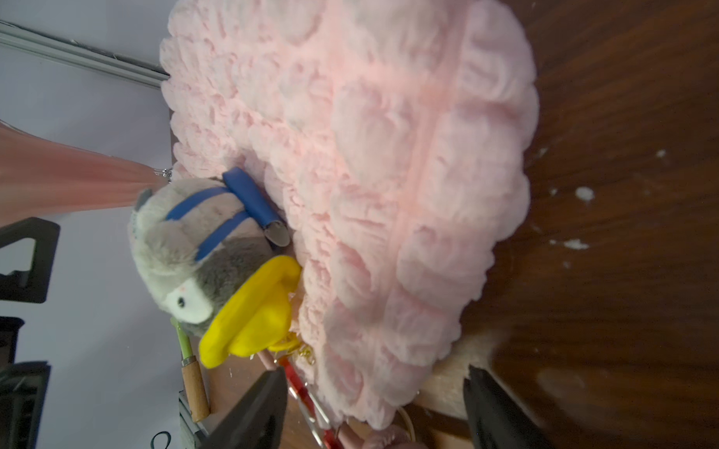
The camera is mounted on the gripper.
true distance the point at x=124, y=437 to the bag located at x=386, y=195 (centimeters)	88.5
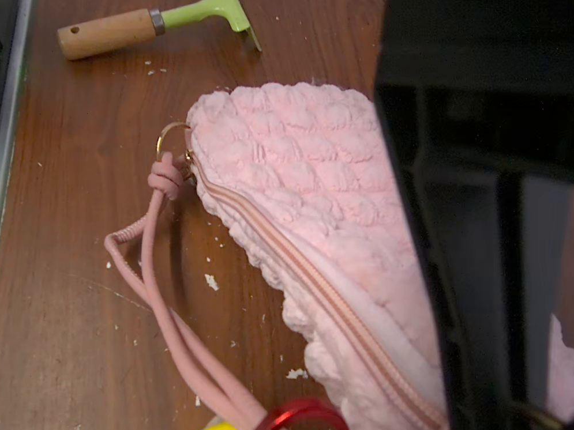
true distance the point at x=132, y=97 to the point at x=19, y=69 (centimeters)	10.5
